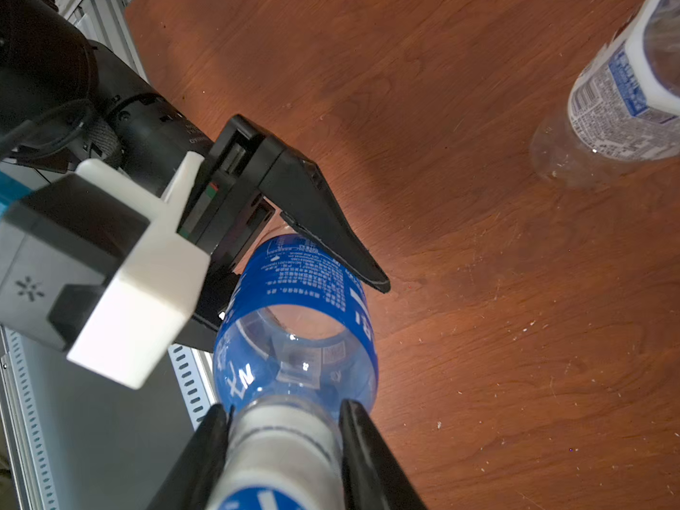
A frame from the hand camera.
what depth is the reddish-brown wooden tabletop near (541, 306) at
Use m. Relative to the camera, the reddish-brown wooden tabletop near (541, 306) sits at a depth of 0.312 metres.
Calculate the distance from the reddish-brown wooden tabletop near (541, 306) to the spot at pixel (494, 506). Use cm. Measured in 3D, the distance from the reddish-brown wooden tabletop near (541, 306) to the spot at pixel (494, 506) is 17.4 centimetres.
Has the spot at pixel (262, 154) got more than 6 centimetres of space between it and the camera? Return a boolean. True
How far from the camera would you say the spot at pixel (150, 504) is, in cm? Measured from the camera, the spot at pixel (150, 504) is 5.9 centimetres away.
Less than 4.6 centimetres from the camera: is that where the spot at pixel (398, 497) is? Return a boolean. False
